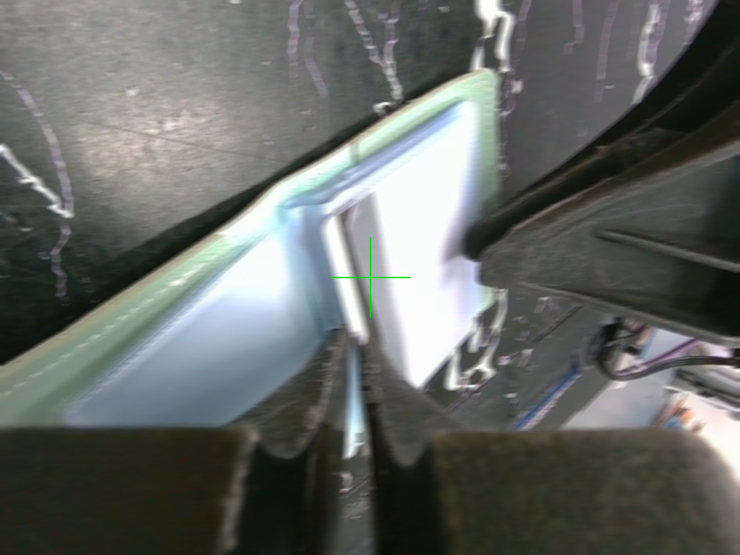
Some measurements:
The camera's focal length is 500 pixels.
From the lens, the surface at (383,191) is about 13.5 cm away.
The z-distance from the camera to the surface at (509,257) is 15.1 cm.
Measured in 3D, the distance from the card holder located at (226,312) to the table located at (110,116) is 5.0 cm.
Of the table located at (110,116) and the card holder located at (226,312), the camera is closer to the table.
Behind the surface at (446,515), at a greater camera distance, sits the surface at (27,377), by 5.6 cm.
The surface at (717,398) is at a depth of 68.5 cm.
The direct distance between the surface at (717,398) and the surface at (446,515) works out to 81.4 cm.
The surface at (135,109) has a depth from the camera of 9.5 cm.
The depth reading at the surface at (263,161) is 11.9 cm.
